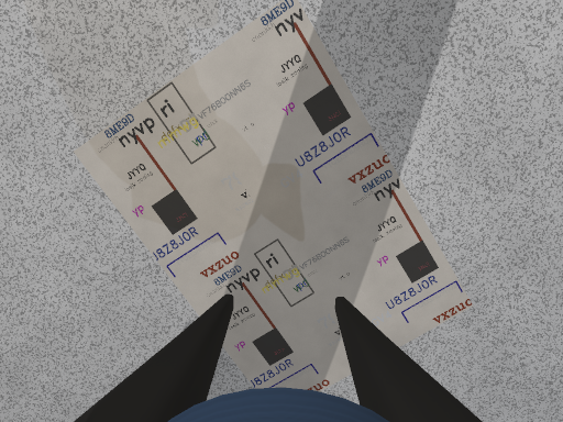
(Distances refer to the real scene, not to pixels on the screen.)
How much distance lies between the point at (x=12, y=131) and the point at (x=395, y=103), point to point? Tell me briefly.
That's roughly 303 millimetres.
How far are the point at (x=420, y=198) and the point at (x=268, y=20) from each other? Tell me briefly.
About 183 millimetres, straight-line.
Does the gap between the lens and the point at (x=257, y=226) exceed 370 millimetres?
nope
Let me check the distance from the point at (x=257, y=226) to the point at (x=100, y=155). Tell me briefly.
Roughly 139 millimetres in a straight line.
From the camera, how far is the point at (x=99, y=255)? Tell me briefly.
Maybe 236 millimetres.
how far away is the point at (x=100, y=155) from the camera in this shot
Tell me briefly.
Approximately 222 millimetres.
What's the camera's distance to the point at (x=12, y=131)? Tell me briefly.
Roughly 218 millimetres from the viewpoint.
